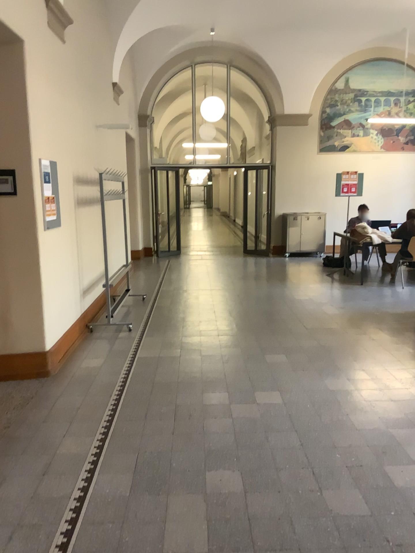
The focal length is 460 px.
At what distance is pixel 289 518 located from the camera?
2.19m

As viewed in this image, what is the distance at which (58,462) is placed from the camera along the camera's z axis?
2.65 meters

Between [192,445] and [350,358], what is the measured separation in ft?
6.44

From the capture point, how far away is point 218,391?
11.7ft

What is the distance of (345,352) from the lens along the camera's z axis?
433 cm

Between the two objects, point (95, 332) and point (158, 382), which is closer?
point (158, 382)

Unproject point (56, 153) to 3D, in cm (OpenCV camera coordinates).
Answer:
(-136, -106, 415)

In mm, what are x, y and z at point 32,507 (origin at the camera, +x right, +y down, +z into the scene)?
(-861, 1173, 2275)

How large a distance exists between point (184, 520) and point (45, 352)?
2184 mm

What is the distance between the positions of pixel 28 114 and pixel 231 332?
283 centimetres

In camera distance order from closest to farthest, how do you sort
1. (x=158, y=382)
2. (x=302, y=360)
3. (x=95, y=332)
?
(x=158, y=382) → (x=302, y=360) → (x=95, y=332)

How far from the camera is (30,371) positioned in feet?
12.7

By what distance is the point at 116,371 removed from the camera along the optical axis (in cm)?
394

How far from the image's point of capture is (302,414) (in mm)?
3174

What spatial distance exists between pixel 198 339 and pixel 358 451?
2.26 meters

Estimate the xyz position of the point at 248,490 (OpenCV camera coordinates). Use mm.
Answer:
(218, 1145, 2395)

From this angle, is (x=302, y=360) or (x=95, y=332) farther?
(x=95, y=332)

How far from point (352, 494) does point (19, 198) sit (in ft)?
10.3

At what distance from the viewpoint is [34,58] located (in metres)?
3.67

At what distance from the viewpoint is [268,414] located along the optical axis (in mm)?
3178

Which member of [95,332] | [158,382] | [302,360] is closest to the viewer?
[158,382]

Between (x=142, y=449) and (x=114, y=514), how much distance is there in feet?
1.82
